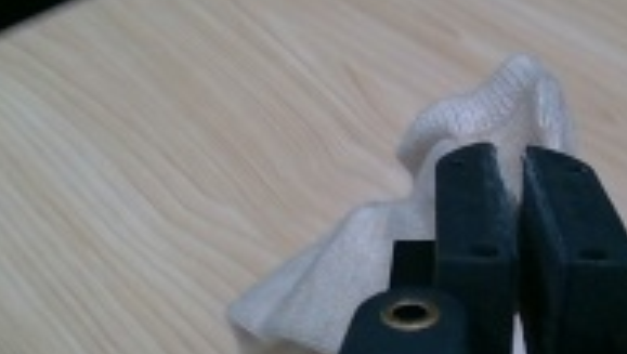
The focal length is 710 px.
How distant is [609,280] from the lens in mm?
71

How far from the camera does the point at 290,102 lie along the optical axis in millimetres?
343

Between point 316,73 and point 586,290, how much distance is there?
292mm

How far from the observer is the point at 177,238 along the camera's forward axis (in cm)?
29.9

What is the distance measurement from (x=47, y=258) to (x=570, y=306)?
0.27 m

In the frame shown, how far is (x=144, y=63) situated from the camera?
37.6 centimetres

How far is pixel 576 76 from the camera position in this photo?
0.33 metres

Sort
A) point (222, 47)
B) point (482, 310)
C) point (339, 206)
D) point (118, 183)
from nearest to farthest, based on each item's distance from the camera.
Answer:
point (482, 310), point (339, 206), point (118, 183), point (222, 47)

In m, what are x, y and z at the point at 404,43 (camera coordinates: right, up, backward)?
(0.048, 0.069, -0.362)

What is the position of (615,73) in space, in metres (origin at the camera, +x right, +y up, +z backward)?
(0.148, 0.052, -0.327)

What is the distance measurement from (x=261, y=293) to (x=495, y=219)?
0.621 feet

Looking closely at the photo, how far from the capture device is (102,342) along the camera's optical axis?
0.27 m

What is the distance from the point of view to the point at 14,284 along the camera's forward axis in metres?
0.30

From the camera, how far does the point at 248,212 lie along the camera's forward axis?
0.30 meters

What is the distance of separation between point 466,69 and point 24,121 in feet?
0.69

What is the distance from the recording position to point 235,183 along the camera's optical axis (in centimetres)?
31.5

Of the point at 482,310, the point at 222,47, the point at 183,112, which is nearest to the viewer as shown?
the point at 482,310

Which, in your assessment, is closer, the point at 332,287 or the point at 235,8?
the point at 332,287

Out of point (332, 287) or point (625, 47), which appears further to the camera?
point (625, 47)

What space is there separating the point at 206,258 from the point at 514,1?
0.21 m

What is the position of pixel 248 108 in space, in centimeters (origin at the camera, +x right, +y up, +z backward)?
(-2.9, 3.2, -34.5)

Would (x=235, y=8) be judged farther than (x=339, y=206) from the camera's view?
Yes
